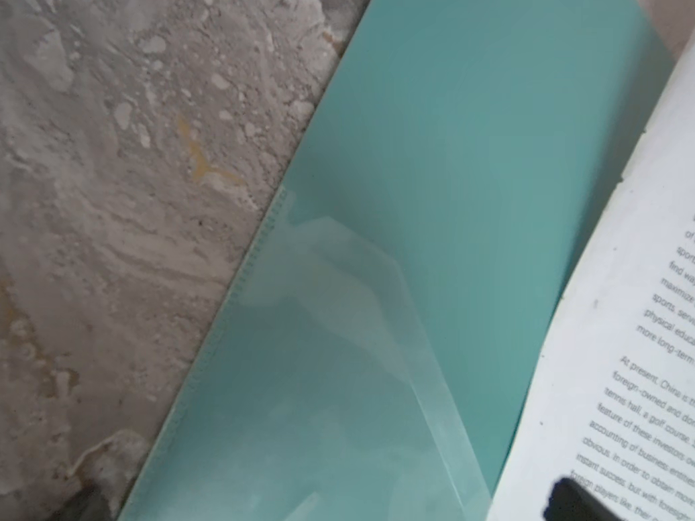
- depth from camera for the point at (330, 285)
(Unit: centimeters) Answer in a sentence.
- The point at (330, 285) appears at a camera distance of 12.5 cm.
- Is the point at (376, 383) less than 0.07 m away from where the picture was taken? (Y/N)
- N
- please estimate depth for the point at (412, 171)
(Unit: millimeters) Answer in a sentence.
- From where the picture was taken, the point at (412, 171) is about 138 mm away.
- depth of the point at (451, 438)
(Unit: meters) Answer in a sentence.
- The z-distance from the camera to the point at (451, 438) is 0.148 m.
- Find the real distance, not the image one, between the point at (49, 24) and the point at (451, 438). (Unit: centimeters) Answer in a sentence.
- The Euclidean distance from the point at (49, 24) to the point at (451, 438) measures 14.9 cm.
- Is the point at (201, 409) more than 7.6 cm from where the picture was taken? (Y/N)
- Y
